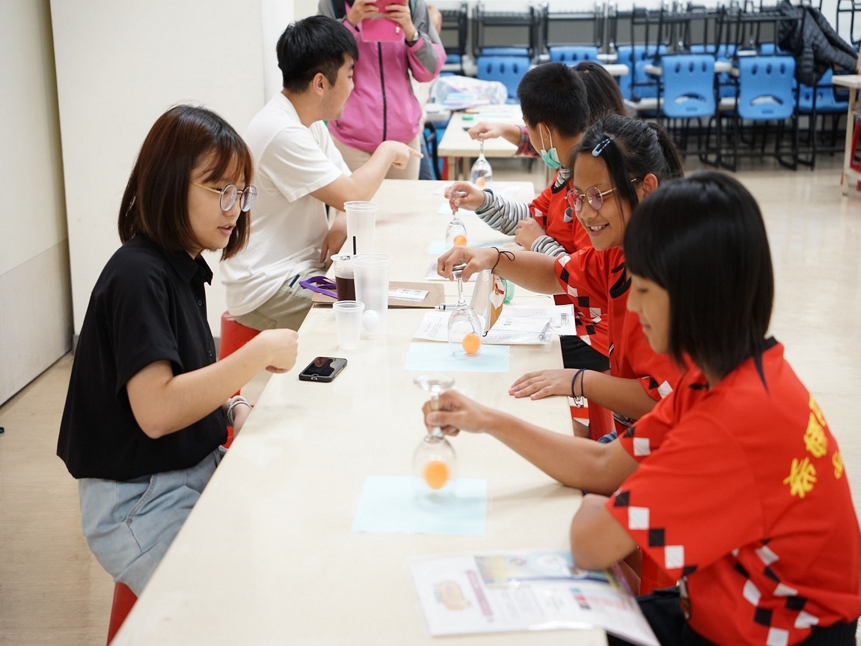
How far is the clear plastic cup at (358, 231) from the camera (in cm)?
268.8
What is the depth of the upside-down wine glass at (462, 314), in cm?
209.6
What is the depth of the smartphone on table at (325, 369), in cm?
190.1
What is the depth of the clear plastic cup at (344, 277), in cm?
227.0
